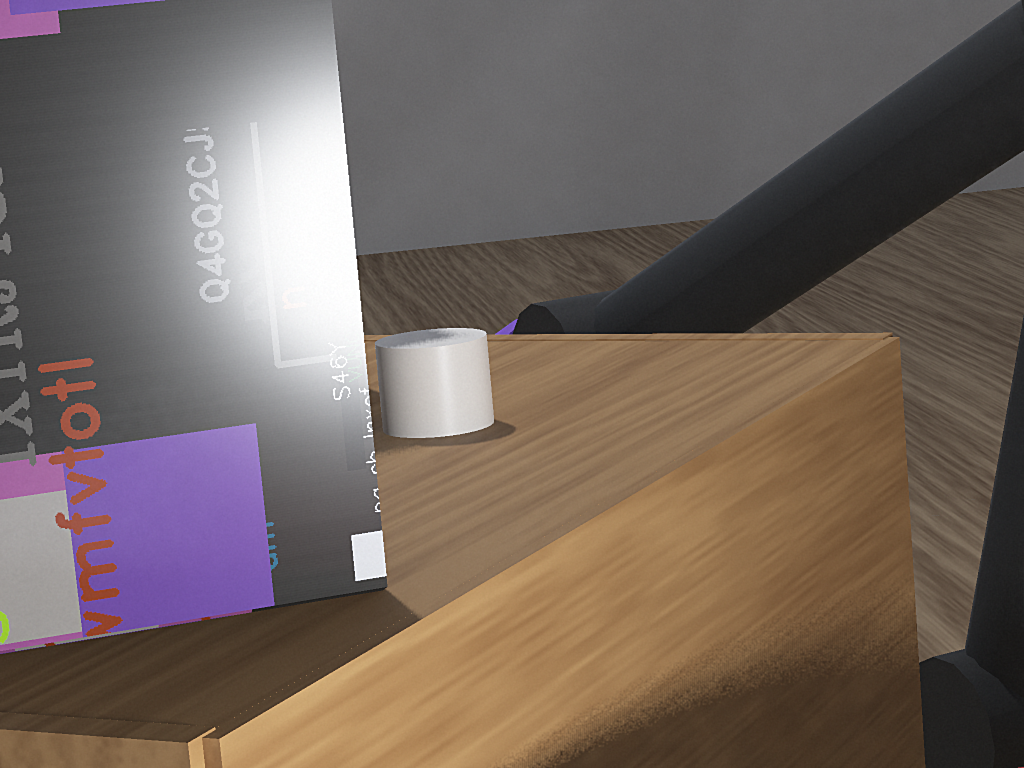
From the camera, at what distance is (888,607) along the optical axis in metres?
0.789

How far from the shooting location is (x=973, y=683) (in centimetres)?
104.4

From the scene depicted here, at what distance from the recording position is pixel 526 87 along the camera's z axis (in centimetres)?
352.7

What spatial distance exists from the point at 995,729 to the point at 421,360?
0.412m

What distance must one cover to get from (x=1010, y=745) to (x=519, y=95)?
8.344 feet

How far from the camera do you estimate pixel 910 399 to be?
7.616 ft

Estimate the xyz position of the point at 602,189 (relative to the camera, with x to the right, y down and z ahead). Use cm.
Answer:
(11.6, -25.0, 356.3)

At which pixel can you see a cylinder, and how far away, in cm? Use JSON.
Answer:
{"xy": [434, 382], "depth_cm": 70.8}

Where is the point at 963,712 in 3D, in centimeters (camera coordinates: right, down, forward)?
(17.1, 12.5, 105.1)

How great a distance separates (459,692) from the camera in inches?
21.68

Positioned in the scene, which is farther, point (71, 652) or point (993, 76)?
point (993, 76)

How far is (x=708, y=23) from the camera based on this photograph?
3.547 metres

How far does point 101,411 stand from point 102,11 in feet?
0.251

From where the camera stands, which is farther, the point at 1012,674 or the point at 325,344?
the point at 1012,674

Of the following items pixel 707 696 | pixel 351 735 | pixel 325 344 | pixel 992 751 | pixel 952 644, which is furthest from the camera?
pixel 952 644

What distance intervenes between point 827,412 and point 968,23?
115.58 inches

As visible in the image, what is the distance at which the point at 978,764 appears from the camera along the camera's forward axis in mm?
1048

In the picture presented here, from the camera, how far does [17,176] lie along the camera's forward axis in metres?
0.524
